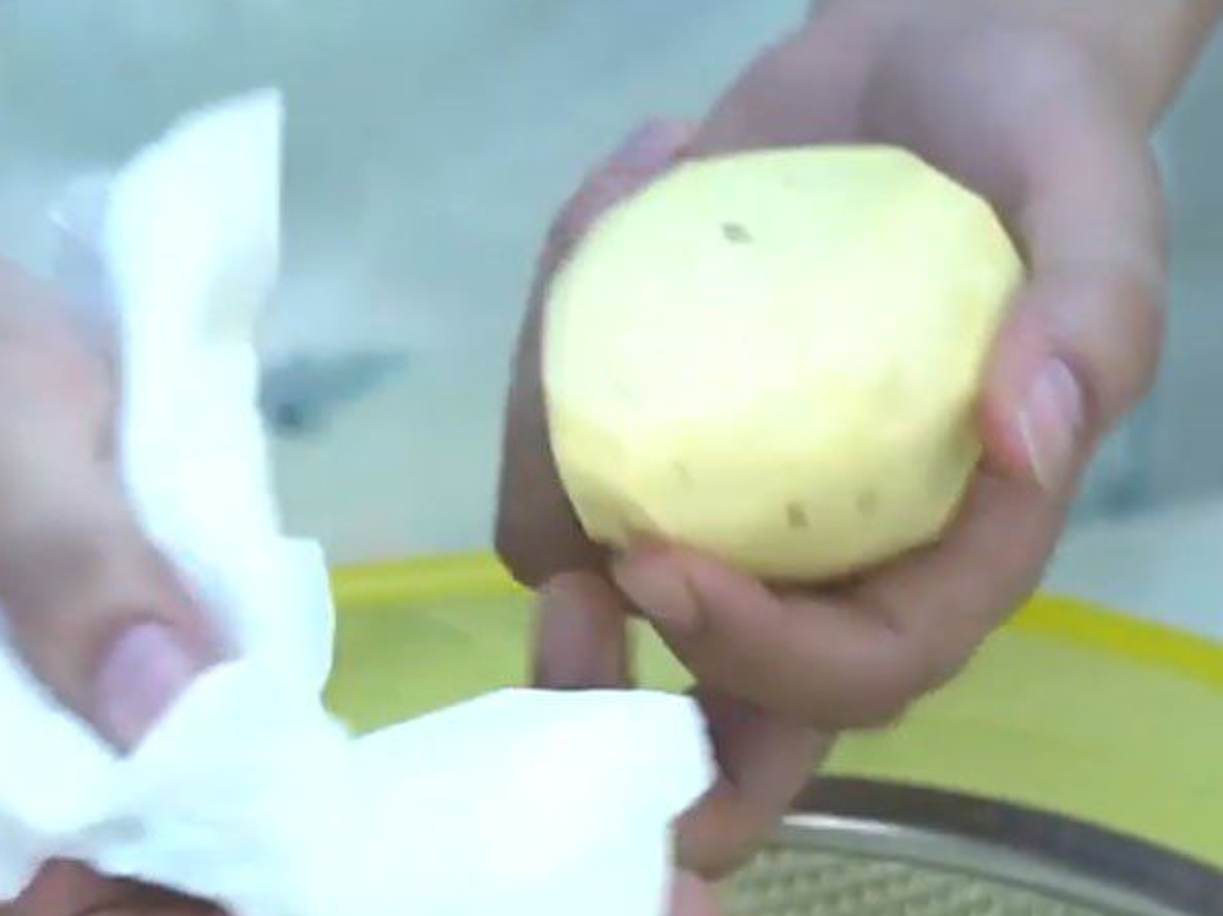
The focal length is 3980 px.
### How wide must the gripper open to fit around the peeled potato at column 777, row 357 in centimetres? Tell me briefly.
About 7.4 centimeters across.

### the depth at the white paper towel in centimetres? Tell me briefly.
Roughly 57.2 centimeters.

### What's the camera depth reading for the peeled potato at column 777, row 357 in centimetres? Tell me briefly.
Roughly 65.5 centimeters from the viewpoint.

